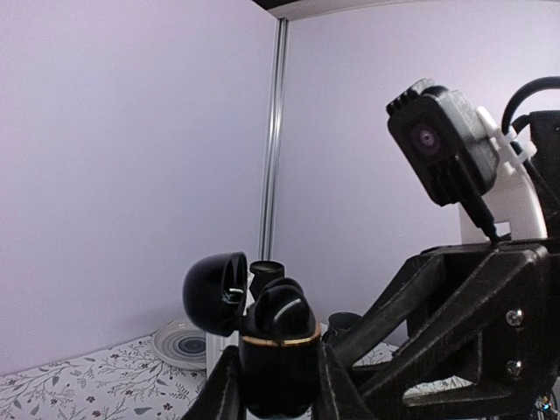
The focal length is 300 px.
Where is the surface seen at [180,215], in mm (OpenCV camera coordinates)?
(-232, 23, 692)

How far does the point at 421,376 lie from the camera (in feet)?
0.247

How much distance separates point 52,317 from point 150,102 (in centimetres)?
49.4

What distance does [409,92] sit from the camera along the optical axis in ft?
0.369

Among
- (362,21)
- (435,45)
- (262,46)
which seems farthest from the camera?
(262,46)

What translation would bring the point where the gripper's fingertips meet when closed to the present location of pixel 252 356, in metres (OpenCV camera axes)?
(-0.007, -0.014, -0.024)

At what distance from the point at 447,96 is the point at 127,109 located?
1.974 ft

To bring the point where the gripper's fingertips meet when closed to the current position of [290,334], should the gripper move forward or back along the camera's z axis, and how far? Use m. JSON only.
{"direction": "back", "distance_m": 0.024}

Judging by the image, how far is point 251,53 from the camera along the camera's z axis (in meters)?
0.810

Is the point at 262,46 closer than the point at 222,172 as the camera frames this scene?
No

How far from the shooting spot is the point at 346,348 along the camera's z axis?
0.106 m

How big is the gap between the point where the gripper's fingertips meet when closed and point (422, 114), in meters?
0.110

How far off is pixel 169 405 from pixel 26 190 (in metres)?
0.451

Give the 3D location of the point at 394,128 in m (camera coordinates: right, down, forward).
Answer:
(0.054, -0.036, 0.128)

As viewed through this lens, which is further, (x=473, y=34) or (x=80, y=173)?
(x=473, y=34)

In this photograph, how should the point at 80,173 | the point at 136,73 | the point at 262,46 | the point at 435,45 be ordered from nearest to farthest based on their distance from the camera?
the point at 80,173, the point at 136,73, the point at 435,45, the point at 262,46

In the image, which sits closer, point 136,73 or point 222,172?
point 136,73

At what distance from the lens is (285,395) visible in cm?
6.9

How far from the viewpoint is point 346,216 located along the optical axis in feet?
2.613

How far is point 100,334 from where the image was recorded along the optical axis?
0.531 meters

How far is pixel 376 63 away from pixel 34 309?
981 millimetres

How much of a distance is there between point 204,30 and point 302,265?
28.38 inches

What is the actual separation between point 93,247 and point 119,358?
24.2 cm

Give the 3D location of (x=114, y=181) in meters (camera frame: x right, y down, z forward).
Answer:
(-0.331, -0.050, 0.543)

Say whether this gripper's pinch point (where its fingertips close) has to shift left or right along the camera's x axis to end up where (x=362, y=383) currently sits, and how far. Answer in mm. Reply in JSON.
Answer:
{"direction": "right", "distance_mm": 34}

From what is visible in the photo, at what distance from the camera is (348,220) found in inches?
31.21

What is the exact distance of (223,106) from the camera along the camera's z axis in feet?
2.482
